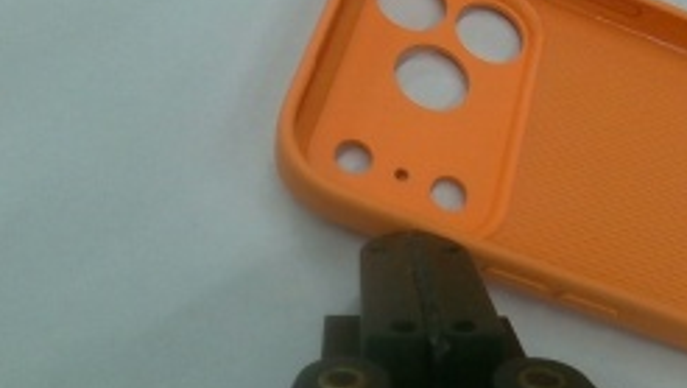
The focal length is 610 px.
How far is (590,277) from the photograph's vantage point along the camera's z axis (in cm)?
10.9

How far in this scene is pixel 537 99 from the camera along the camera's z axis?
130mm

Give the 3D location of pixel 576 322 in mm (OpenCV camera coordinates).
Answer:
(42, 23, 106)

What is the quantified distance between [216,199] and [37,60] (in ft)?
0.16

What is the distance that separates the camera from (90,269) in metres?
0.11

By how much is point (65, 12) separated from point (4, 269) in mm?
57

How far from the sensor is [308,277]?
11.3 centimetres

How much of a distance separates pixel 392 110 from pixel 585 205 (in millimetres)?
42

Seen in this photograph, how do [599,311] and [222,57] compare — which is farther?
[222,57]

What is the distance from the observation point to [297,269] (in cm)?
11.4

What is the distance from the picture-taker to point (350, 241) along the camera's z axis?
0.363 feet

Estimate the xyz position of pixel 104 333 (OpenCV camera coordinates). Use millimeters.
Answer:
(-41, 24, 104)

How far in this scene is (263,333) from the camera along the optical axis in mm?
107

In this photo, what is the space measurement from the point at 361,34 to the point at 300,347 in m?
0.06

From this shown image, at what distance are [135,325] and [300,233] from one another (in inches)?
1.35

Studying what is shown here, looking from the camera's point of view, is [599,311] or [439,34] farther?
[439,34]

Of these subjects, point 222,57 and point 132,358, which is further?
point 222,57

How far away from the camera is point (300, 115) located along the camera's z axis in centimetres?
11.5

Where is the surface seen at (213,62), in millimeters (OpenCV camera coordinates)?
(-27, -28, 132)

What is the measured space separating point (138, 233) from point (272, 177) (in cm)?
2.8

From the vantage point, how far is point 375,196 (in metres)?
0.11
